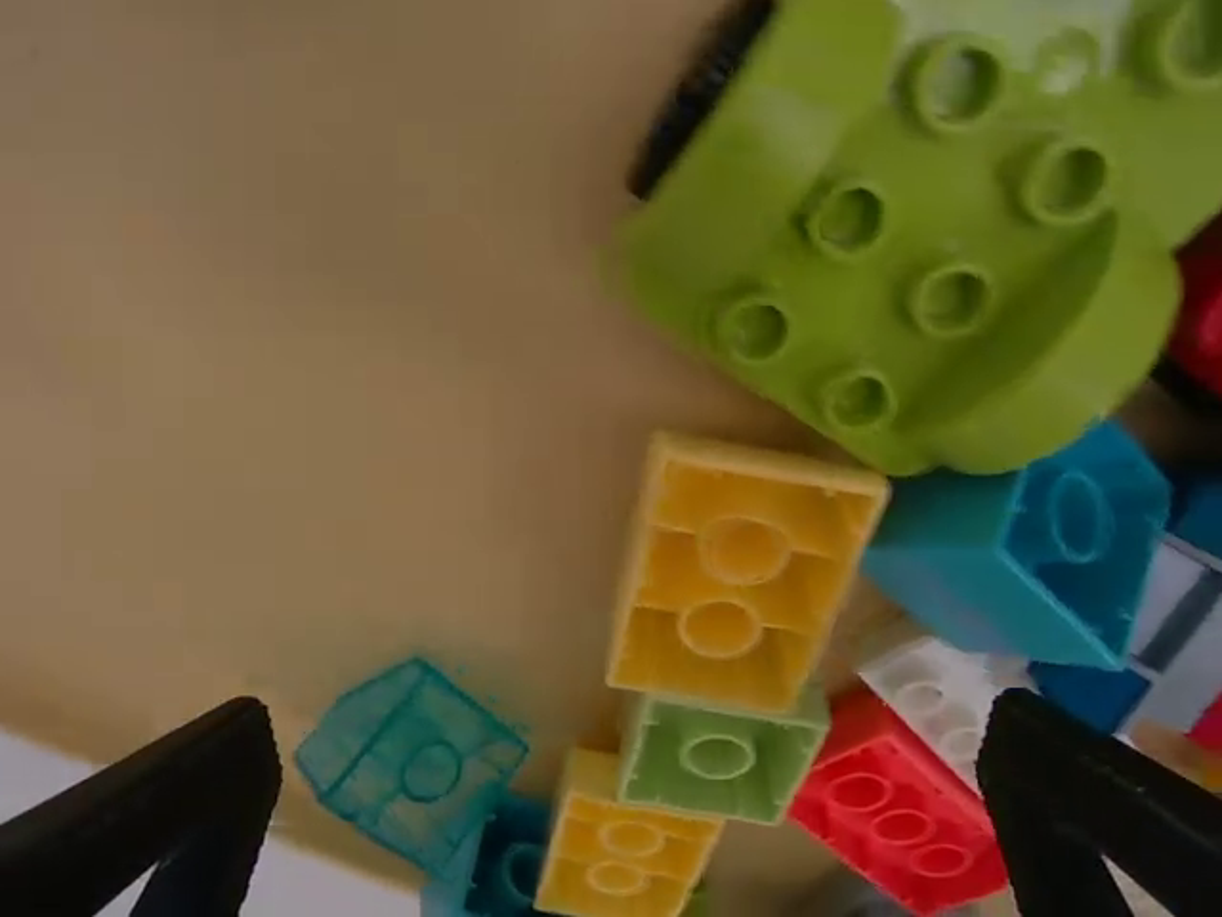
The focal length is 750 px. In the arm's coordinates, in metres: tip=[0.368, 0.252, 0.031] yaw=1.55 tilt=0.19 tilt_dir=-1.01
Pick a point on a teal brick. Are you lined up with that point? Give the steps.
Teal brick: pixel (413, 755)
Where the gripper would land: (657, 591)
Error right in the image ≈ -0.053 m
Error up in the image ≈ -0.058 m
Image right, in the arm's axes = (cos(yaw), sin(yaw)) = (cos(1.55), sin(1.55)) = (0.021, 1.000)
Image up, in the arm's axes = (-sin(yaw), cos(yaw)) = (-1.000, 0.021)
Move = error right × image right + error up × image up = -0.053 × (0.021, 1.000) + (-0.058) × (-1.000, 0.021) = (0.057, -0.054) m
Target = tip + move = (0.368, 0.252) + (0.057, -0.054) = (0.425, 0.198) m
Distance to move = √(0.057² + (-0.054)²) = 0.079 m
Lined up (within 0.02 m)? 0.079 ≥ 0.02, so no
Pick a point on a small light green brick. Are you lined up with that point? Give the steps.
Small light green brick: pixel (720, 755)
Where the gripper would land: (657, 591)
Error right in the image ≈ 0.013 m
Error up in the image ≈ -0.042 m
Image right, in the arm's axes = (cos(yaw), sin(yaw)) = (cos(1.55), sin(1.55)) = (0.021, 1.000)
Image up, in the arm's axes = (-sin(yaw), cos(yaw)) = (-1.000, 0.021)
Move = error right × image right + error up × image up = 0.013 × (0.021, 1.000) + (-0.042) × (-1.000, 0.021) = (0.042, 0.012) m
Target = tip + move = (0.368, 0.252) + (0.042, 0.012) = (0.410, 0.264) m
Distance to move = √(0.042² + 0.012²) = 0.044 m
Lined up (within 0.02 m)? 0.044 ≥ 0.02, so no
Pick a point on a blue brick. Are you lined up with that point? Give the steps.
Blue brick: pixel (1032, 545)
Where the gripper would land: (657, 591)
Error right in the image ≈ 0.052 m
Error up in the image ≈ 0.015 m
Image right, in the arm's axes = (cos(yaw), sin(yaw)) = (cos(1.55), sin(1.55)) = (0.021, 1.000)
Image up, in the arm's axes = (-sin(yaw), cos(yaw)) = (-1.000, 0.021)
Move = error right × image right + error up × image up = 0.052 × (0.021, 1.000) + 0.015 × (-1.000, 0.021) = (-0.014, 0.052) m
Target = tip + move = (0.368, 0.252) + (-0.014, 0.052) = (0.354, 0.304) m
Distance to move = √((-0.014)² + 0.052²) = 0.054 m
Lined up (within 0.02 m)? 0.054 ≥ 0.02, so no
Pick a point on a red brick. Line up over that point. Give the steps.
Red brick: pixel (898, 803)
Where the gripper would land: (657, 591)
Error right in the image ≈ 0.051 m
Error up in the image ≈ -0.067 m
Image right, in the arm's axes = (cos(yaw), sin(yaw)) = (cos(1.55), sin(1.55)) = (0.021, 1.000)
Image up, in the arm's axes = (-sin(yaw), cos(yaw)) = (-1.000, 0.021)
Move = error right × image right + error up × image up = 0.051 × (0.021, 1.000) + (-0.067) × (-1.000, 0.021) = (0.068, 0.050) m
Target = tip + move = (0.368, 0.252) + (0.068, 0.050) = (0.436, 0.302) m
Distance to move = √(0.068² + 0.050²) = 0.084 m
Lined up before moving (within 0.02 m)? 0.084 ≥ 0.02, so no
